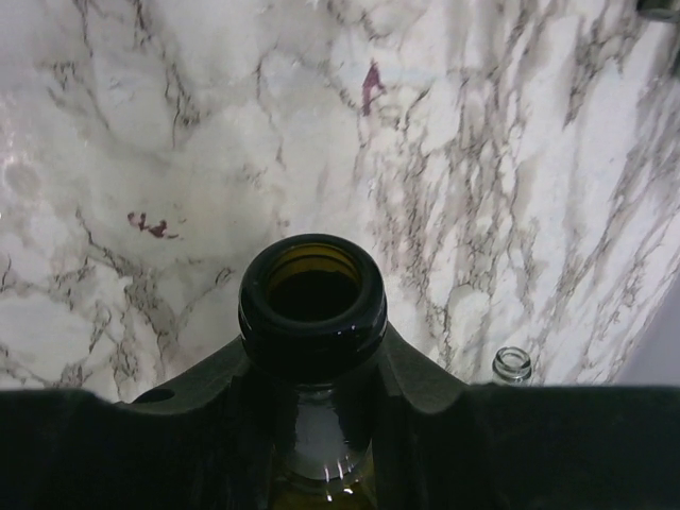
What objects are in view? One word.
Bottles

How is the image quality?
The image is a little soft and grainy, with dim, uneven lighting and dark gripper fingers.

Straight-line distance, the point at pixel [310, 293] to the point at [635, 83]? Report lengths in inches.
Around 13.4 inches, point to point.

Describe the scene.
A dark glass bottle with an open mouth stands between two black gripper fingers, seen from above. Behind it is a white, marble-patterned surface with grey-brown veins and a few dark reddish marks. The rim of a clear glass bottle shows at the lower right, and a dark object is partly visible in the top right corner.

